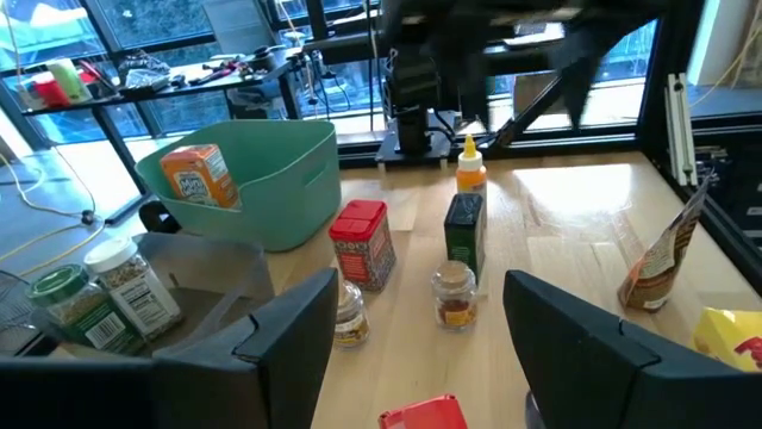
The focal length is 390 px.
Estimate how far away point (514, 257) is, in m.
0.43
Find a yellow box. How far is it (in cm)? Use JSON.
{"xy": [729, 329], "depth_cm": 18.5}
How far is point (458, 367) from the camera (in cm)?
33.2
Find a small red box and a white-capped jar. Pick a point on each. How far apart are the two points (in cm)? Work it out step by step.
Small red box: pixel (358, 231), depth ≈ 38.6 cm
White-capped jar: pixel (114, 261), depth ≈ 37.0 cm
Gap across the image ≈ 23.8 cm
Depth gap = 38.6 - 37.0 = 1.6 cm
Total distance = sqrt(gap across the image^2 + depth gap^2) = sqrt(23.8^2 + 1.6^2) = 23.9 cm
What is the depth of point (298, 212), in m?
0.49
